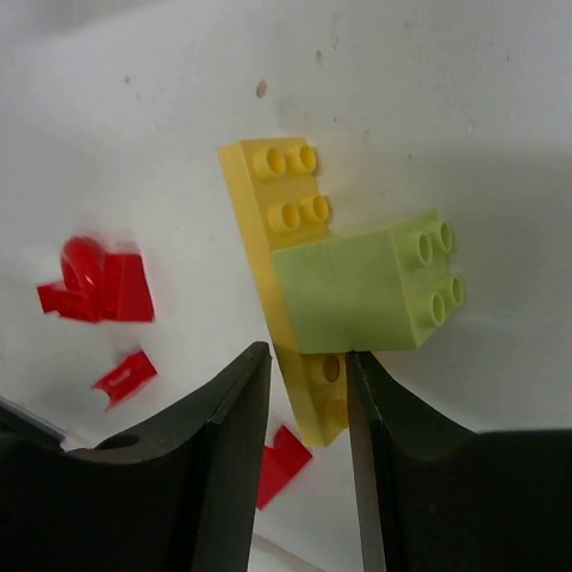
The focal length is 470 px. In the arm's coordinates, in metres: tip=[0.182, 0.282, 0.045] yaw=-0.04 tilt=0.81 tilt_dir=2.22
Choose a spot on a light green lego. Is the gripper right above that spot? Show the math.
Light green lego: at (384, 288)
Going straight down, the gripper lands at: (307, 350)
Error right in the picture ≈ 0.032 m
Error up in the picture ≈ 0.027 m
Picture right, in the arm's axes = (cos(yaw), sin(yaw)) = (cos(-0.04), sin(-0.04)) = (0.999, -0.040)
Picture up, in the arm's axes = (-sin(yaw), cos(yaw)) = (0.040, 0.999)
Move = error right × picture right + error up × picture up = 0.032 × (0.999, -0.040) + 0.027 × (0.040, 0.999) = (0.033, 0.026) m
Goal = tip + move = (0.182, 0.282) + (0.033, 0.026) = (0.215, 0.308) m
Distance to move = √(0.033² + 0.026²) = 0.042 m
Lined up (within 0.02 m)? 0.042 ≥ 0.02, so no
